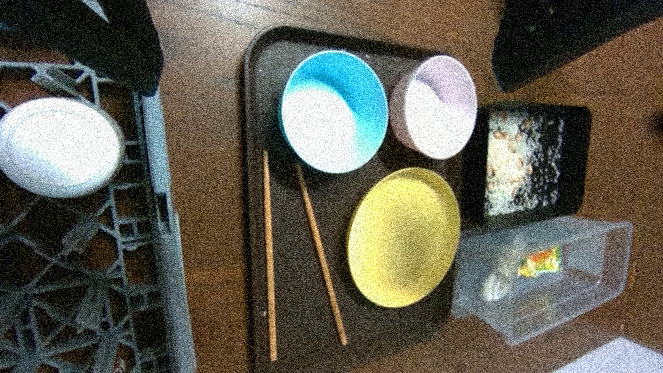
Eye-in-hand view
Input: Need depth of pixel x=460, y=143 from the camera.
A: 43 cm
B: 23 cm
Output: A: 43 cm
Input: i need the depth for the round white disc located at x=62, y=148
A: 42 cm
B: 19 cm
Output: B: 19 cm
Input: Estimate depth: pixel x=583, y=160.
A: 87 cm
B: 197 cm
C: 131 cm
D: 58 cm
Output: D: 58 cm
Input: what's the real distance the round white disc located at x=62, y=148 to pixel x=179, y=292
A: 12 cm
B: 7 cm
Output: A: 12 cm
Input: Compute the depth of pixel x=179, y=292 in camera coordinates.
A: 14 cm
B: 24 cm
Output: B: 24 cm
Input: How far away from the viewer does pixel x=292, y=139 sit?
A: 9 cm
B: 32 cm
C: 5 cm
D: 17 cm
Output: B: 32 cm
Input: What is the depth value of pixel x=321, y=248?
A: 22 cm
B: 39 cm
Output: B: 39 cm
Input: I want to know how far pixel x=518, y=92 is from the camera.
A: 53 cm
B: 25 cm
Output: A: 53 cm
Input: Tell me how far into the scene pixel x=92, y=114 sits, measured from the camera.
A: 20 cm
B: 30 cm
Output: A: 20 cm
